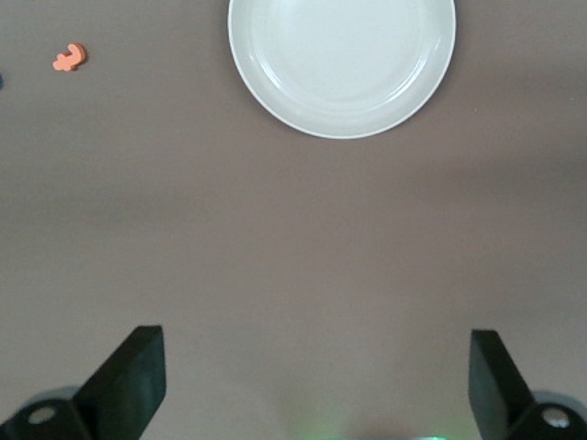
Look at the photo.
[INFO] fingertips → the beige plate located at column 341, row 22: 35.2 cm
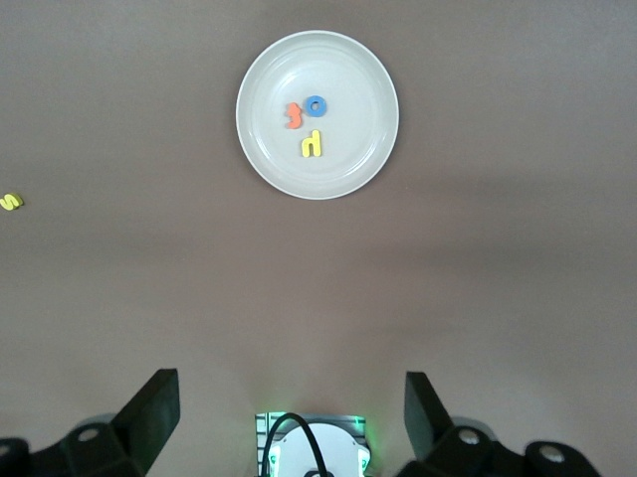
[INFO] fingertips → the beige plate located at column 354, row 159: 37.8 cm
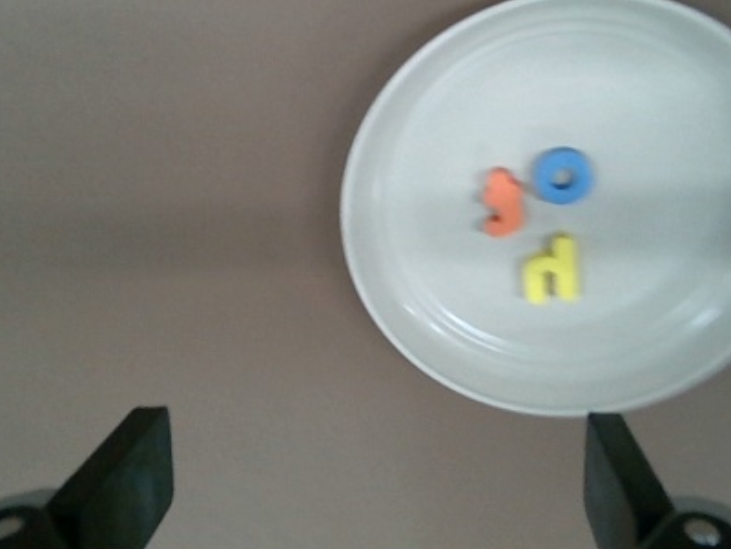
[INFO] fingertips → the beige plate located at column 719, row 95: 20.2 cm
